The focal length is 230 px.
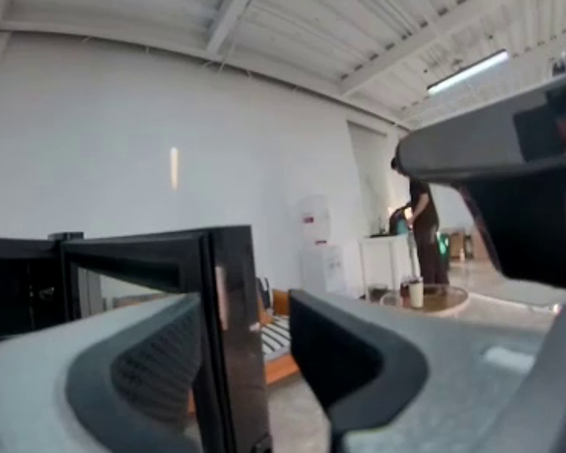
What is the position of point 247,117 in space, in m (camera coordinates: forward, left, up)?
(2.053, 0.319, 1.051)

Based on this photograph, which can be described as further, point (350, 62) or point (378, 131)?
point (378, 131)

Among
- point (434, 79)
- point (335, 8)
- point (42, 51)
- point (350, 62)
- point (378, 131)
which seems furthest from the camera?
point (378, 131)

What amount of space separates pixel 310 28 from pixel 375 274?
2754 mm

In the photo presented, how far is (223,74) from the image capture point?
1.907 meters

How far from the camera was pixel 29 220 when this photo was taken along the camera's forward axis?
38.21 inches

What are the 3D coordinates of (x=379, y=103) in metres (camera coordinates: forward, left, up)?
(3.455, -1.677, 1.953)

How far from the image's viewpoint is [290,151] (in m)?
2.353

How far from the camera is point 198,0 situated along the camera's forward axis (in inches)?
47.72

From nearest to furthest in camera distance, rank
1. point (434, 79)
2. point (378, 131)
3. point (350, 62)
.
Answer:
point (350, 62) < point (434, 79) < point (378, 131)

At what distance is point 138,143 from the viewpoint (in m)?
1.438

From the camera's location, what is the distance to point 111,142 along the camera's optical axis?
1307 mm

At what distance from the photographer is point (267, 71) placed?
2.073 meters

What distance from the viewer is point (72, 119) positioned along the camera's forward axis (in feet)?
3.659

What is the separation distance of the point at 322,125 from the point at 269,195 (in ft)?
4.257

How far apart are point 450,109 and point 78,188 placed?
5.536m

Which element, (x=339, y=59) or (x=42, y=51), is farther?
(x=339, y=59)

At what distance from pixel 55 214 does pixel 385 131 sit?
4607 mm

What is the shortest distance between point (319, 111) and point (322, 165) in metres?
0.742

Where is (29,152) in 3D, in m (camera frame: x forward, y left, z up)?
(0.940, 1.682, 0.418)

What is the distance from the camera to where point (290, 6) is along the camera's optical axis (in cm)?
146.3

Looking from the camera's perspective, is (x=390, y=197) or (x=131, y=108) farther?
(x=390, y=197)

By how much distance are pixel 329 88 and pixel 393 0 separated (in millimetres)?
1321
